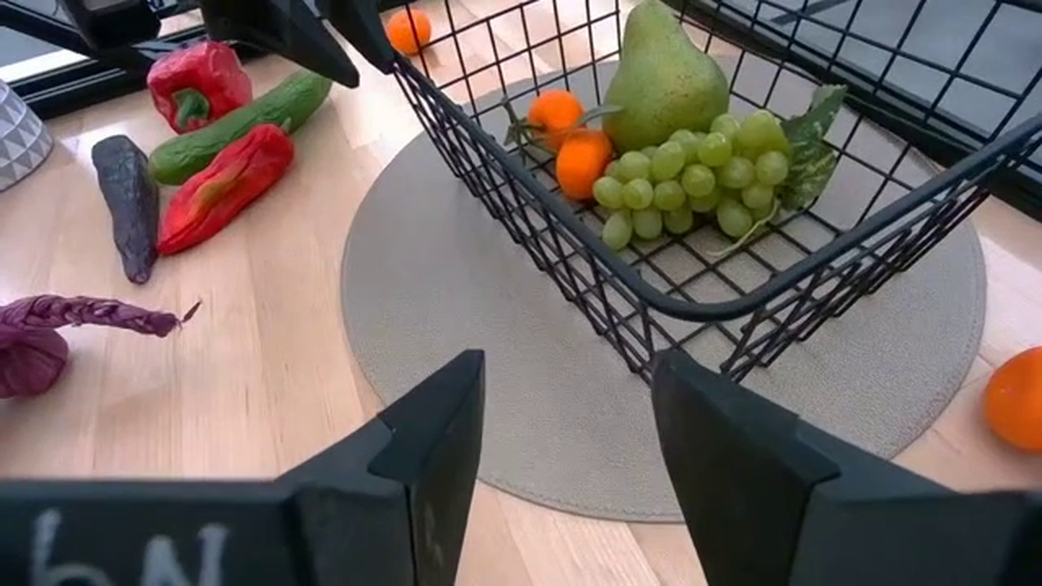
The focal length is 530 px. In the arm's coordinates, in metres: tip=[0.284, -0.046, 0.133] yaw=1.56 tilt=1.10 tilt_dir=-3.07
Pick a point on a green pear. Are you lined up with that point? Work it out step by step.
Green pear: at (671, 95)
Spot straight below the gripper: (604, 559)
Gap right in the picture ≈ 0.060 m
Gap up in the picture ≈ 0.211 m
Picture right, in the arm's axes = (cos(yaw), sin(yaw)) = (cos(1.56), sin(1.56)) = (0.011, 1.000)
Picture up, in the arm's axes = (-sin(yaw), cos(yaw)) = (-1.000, 0.011)
Move = gap right × picture right + gap up × picture up = 0.060 × (0.011, 1.000) + 0.211 × (-1.000, 0.011) = (-0.210, 0.062) m
Goal = tip + move = (0.284, -0.046) + (-0.210, 0.062) = (0.074, 0.016) m
Length of the move = √((-0.210)² + 0.062²) = 0.219 m
Lined up (within 0.02 m)? 0.219 ≥ 0.02, so no
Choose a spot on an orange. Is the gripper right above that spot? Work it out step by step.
Orange: at (1015, 384)
Spot straight below the gripper: (604, 559)
Gap right in the picture ≈ 0.164 m
Gap up in the picture ≈ 0.050 m
Picture right, in the arm's axes = (cos(yaw), sin(yaw)) = (cos(1.56), sin(1.56)) = (0.011, 1.000)
Picture up, in the arm's axes = (-sin(yaw), cos(yaw)) = (-1.000, 0.011)
Move = gap right × picture right + gap up × picture up = 0.164 × (0.011, 1.000) + 0.050 × (-1.000, 0.011) = (-0.048, 0.165) m
Goal = tip + move = (0.284, -0.046) + (-0.048, 0.165) = (0.236, 0.119) m
Length of the move = √((-0.048)² + 0.165²) = 0.172 m
Lined up (within 0.02 m)? 0.172 ≥ 0.02, so no
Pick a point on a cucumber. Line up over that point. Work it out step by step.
Cucumber: at (295, 98)
Spot straight below the gripper: (604, 559)
Gap right in the picture ≈ -0.217 m
Gap up in the picture ≈ 0.349 m
Picture right, in the arm's axes = (cos(yaw), sin(yaw)) = (cos(1.56), sin(1.56)) = (0.011, 1.000)
Picture up, in the arm's axes = (-sin(yaw), cos(yaw)) = (-1.000, 0.011)
Move = gap right × picture right + gap up × picture up = -0.217 × (0.011, 1.000) + 0.349 × (-1.000, 0.011) = (-0.351, -0.213) m
Goal = tip + move = (0.284, -0.046) + (-0.351, -0.213) = (-0.067, -0.259) m
Length of the move = √((-0.351)² + (-0.213)²) = 0.411 m
Lined up before the move (within 0.02 m)? 0.411 ≥ 0.02, so no
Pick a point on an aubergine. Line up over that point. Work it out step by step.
Aubergine: at (127, 186)
Spot straight below the gripper: (604, 559)
Gap right in the picture ≈ -0.320 m
Gap up in the picture ≈ 0.254 m
Picture right, in the arm's axes = (cos(yaw), sin(yaw)) = (cos(1.56), sin(1.56)) = (0.011, 1.000)
Picture up, in the arm's axes = (-sin(yaw), cos(yaw)) = (-1.000, 0.011)
Move = gap right × picture right + gap up × picture up = -0.320 × (0.011, 1.000) + 0.254 × (-1.000, 0.011) = (-0.258, -0.317) m
Goal = tip + move = (0.284, -0.046) + (-0.258, -0.317) = (0.026, -0.363) m
Length of the move = √((-0.258)² + (-0.317)²) = 0.409 m
Lined up before the move (within 0.02 m)? 0.409 ≥ 0.02, so no
